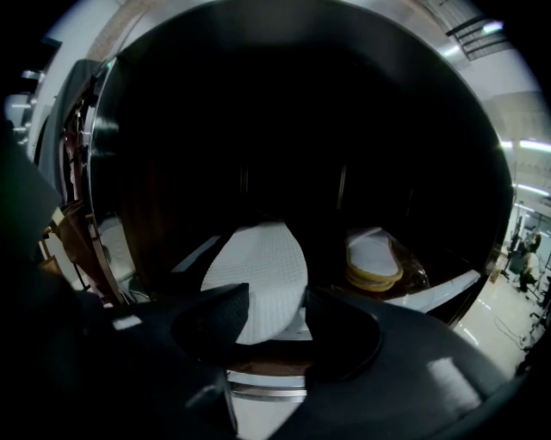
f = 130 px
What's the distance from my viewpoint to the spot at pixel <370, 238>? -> Approximately 0.211 meters.
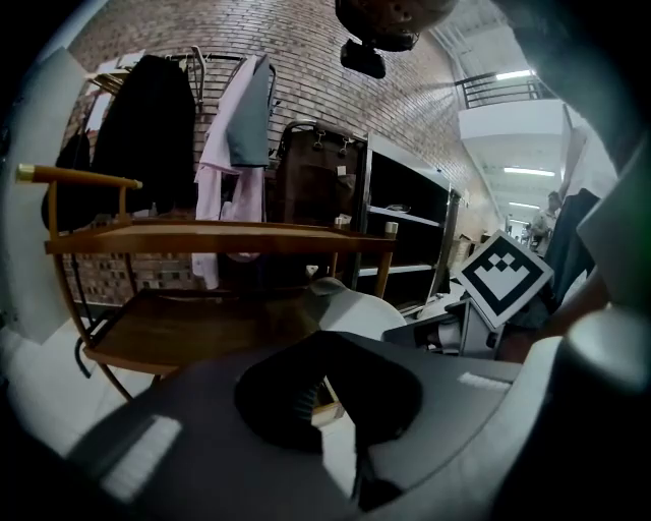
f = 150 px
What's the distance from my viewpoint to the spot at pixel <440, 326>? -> Approximately 0.114 meters.
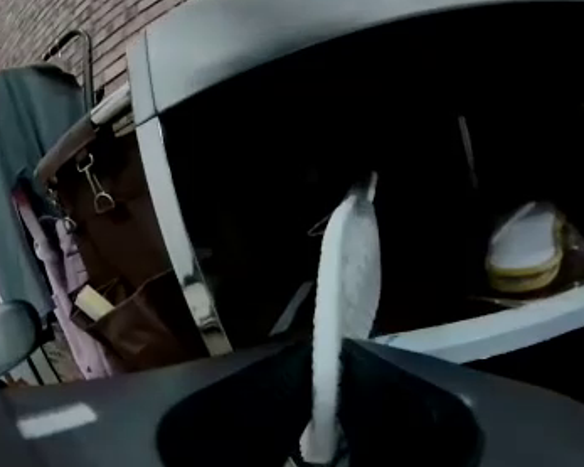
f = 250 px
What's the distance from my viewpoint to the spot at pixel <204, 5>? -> Approximately 0.137 meters.
